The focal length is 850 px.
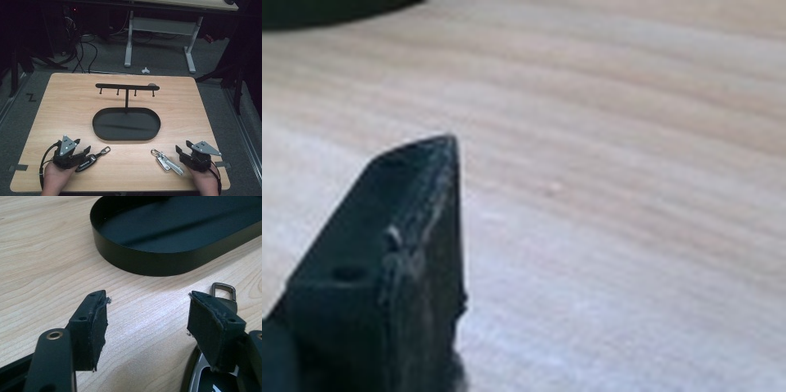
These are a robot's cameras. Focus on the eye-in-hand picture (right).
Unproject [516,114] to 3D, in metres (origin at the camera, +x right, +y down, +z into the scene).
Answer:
(-0.001, -0.017, 0.180)

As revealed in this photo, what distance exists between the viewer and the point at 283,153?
0.174m

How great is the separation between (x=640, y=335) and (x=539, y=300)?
0.019m

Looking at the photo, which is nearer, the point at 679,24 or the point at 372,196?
the point at 372,196

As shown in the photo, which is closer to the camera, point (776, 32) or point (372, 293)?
point (372, 293)

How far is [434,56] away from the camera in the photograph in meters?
0.191

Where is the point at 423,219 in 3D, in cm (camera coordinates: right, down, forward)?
(-1.0, 0.2, 8.8)

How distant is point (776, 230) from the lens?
0.522ft

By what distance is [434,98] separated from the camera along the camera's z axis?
0.599 feet

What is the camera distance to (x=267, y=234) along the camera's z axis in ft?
0.530

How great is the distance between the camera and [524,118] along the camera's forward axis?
0.586ft

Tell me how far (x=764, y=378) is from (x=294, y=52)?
12.3 cm

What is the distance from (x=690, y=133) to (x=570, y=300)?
48 millimetres

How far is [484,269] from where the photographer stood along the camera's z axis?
0.510ft

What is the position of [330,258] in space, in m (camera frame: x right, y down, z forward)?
(-0.017, 0.006, 0.078)

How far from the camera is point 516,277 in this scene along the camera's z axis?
155 mm

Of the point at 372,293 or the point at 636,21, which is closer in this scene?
the point at 372,293

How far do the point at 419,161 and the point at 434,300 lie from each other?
18 millimetres

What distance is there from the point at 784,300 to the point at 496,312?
5.2 centimetres

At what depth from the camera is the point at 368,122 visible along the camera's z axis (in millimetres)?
179

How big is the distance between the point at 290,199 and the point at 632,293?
0.224 feet
